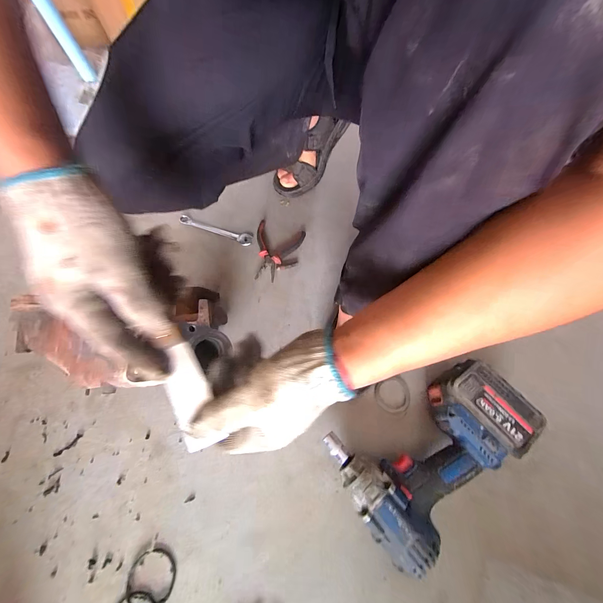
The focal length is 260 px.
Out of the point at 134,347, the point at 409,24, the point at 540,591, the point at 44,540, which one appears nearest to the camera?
the point at 409,24

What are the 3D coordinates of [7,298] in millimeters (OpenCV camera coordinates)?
(-599, -5, 525)

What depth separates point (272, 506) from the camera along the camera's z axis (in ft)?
1.208

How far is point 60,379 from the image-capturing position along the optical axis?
454mm

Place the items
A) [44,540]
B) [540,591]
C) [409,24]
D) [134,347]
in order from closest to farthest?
[409,24], [134,347], [540,591], [44,540]

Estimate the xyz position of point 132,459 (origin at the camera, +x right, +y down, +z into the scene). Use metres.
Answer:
(-0.259, 0.242, 0.394)

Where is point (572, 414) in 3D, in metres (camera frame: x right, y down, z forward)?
(0.421, 0.177, 0.400)

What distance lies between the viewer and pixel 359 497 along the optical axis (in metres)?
0.323

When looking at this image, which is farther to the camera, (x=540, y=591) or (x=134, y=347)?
(x=540, y=591)

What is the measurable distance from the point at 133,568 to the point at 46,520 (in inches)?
5.85

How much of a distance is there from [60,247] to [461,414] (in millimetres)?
450

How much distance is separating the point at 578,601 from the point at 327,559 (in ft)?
0.981

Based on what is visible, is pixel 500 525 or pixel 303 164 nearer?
pixel 500 525

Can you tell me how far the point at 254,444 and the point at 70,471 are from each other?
0.382 m

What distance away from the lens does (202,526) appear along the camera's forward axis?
0.357 m

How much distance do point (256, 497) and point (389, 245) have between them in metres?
0.393

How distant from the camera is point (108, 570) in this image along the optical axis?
0.338 meters

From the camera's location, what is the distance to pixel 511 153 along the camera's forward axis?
0.131 metres

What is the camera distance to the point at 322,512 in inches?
14.24

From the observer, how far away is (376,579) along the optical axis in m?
0.327

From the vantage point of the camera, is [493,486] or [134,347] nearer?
[134,347]

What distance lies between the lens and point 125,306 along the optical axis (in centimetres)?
18.8

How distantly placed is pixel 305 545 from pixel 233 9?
0.632 meters
